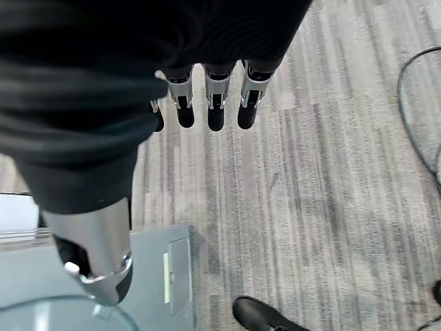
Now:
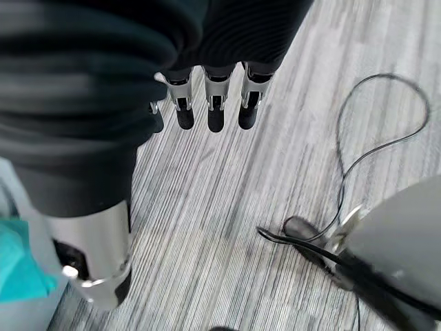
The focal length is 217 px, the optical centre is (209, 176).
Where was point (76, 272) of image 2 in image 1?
on the gripper
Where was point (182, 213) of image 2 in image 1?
[276, 252]
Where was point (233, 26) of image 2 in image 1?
on the gripper
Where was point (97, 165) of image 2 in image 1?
on the gripper
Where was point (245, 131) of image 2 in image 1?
[304, 142]
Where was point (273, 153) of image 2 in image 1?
[347, 152]
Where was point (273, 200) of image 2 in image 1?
[374, 203]
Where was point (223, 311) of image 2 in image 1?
out of view
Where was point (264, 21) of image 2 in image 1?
on the gripper
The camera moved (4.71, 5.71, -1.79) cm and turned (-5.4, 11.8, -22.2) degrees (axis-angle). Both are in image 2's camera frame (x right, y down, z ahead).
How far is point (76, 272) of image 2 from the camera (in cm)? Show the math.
Same point in image 1: it moves with the camera, so can't triangulate
Depth ≈ 7.2 cm
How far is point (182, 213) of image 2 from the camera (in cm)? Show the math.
Same point in image 1: (276, 252)
Lens distortion: small
With the camera's turn undone = (276, 252) rotated by (5.4, -11.8, 22.2) degrees = (202, 238)
Shift in y = 238 - 213 = 25 px
Pixels from centre = 238 - 176 = 62 px
Depth = (focal length · move down - pixels from centre · move ahead) / shift = (217 · 5.71 - 62 · (-1.79)) / 25 = (1239.07 - (-110.98)) / 25 = 1350.05 / 25 = 54.0 cm
